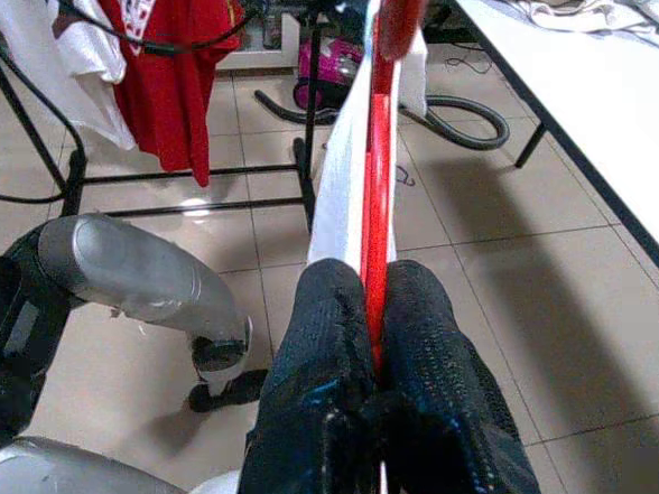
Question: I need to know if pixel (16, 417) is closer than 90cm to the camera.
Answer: Yes.

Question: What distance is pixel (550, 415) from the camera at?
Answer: Roughly 100.9cm.

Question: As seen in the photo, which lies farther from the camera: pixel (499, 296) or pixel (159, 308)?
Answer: Pixel (499, 296).

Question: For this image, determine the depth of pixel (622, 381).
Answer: Roughly 106.2cm.

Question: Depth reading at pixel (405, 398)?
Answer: Roughly 6.1cm.

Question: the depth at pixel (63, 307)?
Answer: Roughly 44.7cm.

